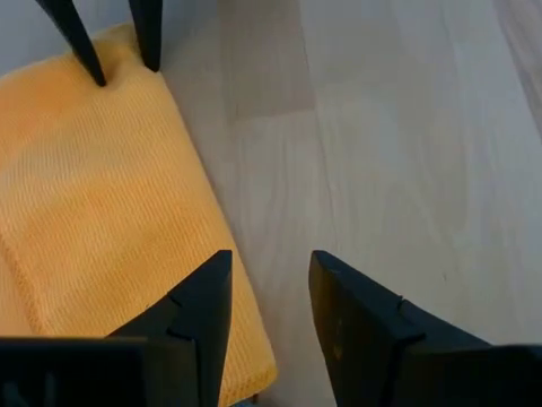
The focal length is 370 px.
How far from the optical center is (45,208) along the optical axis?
17.5cm

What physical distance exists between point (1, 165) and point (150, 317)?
186mm

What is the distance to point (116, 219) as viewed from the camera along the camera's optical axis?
0.172m

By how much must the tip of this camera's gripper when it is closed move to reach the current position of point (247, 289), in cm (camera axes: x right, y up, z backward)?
(-1.0, -1.7, -4.9)

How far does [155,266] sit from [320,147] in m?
0.098

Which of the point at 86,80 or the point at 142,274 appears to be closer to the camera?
the point at 142,274

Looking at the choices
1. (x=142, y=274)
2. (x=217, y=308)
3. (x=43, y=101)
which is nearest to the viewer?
(x=217, y=308)

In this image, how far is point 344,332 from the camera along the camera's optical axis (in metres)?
0.083

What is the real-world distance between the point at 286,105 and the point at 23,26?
0.191 metres

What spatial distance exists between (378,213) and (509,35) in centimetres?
11.1

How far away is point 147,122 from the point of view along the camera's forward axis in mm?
189

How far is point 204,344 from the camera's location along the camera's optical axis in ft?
0.201

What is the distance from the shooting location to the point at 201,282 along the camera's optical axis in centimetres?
8.0

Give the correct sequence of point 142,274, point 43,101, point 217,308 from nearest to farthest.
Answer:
point 217,308
point 142,274
point 43,101

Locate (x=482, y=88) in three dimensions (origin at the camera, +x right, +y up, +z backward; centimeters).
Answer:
(10.0, 5.4, -18.2)

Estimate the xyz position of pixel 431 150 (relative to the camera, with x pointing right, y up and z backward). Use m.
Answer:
(0.074, 0.024, -0.176)

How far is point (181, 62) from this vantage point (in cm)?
20.7

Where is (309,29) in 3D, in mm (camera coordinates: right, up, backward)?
(21, 95, -203)

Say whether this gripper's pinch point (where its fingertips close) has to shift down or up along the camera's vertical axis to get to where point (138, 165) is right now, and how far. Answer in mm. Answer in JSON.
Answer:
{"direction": "up", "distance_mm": 39}

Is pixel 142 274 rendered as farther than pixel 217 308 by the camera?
Yes

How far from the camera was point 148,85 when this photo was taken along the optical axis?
0.197m

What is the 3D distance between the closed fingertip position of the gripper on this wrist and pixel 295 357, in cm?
6.5

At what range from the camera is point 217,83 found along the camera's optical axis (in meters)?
0.200

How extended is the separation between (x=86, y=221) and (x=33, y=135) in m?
0.069

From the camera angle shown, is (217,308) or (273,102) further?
(273,102)

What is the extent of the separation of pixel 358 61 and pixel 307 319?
13.2 centimetres

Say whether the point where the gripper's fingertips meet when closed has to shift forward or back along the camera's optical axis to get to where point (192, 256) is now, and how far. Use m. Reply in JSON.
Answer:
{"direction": "forward", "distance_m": 0.057}
